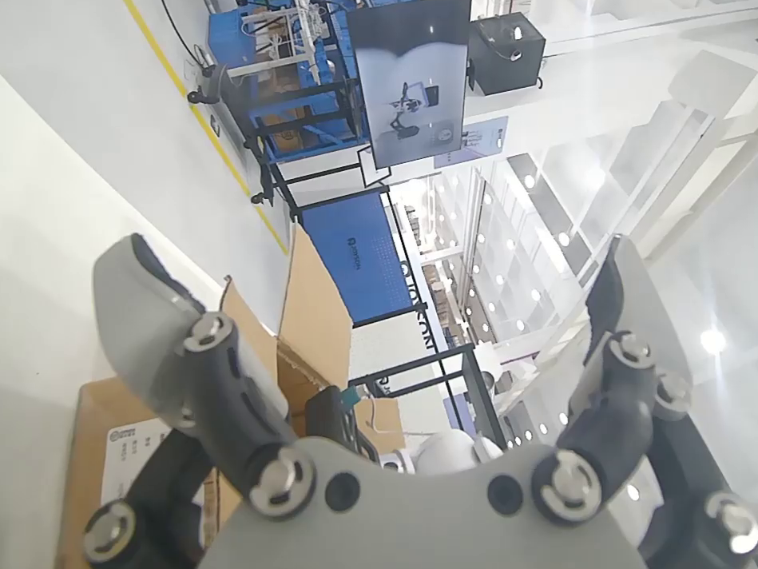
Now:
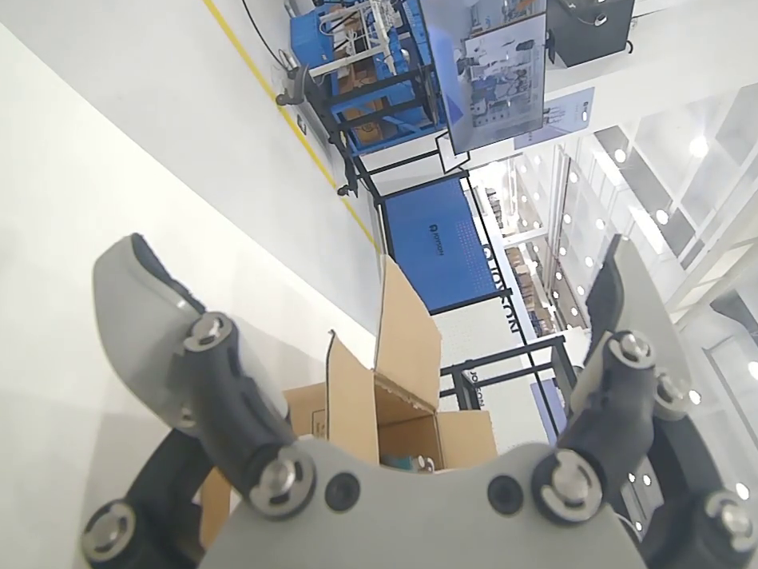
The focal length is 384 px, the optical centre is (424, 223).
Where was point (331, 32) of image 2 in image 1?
[253, 34]
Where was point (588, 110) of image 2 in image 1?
[502, 137]
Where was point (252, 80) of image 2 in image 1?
[162, 73]
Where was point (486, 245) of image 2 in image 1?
[403, 262]
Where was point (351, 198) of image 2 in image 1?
[265, 207]
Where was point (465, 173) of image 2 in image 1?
[385, 188]
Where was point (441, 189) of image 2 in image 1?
[360, 203]
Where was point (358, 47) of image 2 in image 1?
[282, 52]
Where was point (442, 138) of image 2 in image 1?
[364, 152]
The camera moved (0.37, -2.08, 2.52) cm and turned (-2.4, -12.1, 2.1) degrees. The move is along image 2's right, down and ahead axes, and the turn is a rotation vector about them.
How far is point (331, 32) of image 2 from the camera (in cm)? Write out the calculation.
Same point in image 1: (253, 34)
Lens distortion: small
With the camera's turn undone = (253, 34) rotated by (2.4, 12.1, -2.1) degrees = (334, 32)
Parallax in x = 334 − 331 = 3 px, too small to triangulate
Depth by eye ≈ 325.7 cm
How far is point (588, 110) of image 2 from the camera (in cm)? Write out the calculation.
Same point in image 1: (502, 137)
Lens distortion: small
With the camera's turn undone = (502, 137) rotated by (2.4, 12.1, -2.1) degrees = (589, 109)
Parallax in x = 589 − 588 = 1 px, too small to triangulate
Depth by eye ≈ 368.6 cm
